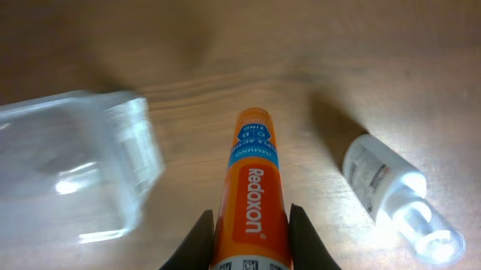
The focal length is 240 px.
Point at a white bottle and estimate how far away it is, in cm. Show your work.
Position in the image: (386, 181)
Edges: (346, 153), (463, 252)
Size in pixels = √((463 − 346)² + (252 − 153)²) = 153 px
True size ≈ 13.3 cm
Depth = focal length × true size ÷ size in pixels = 240 × 13.3 ÷ 153 = 20.9 cm
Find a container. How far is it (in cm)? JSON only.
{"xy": [83, 165], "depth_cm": 32.3}
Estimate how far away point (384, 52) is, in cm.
25.2
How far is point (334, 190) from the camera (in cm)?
30.5
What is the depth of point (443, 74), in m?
0.253
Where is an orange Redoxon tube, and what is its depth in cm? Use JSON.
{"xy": [251, 229], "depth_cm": 7.5}
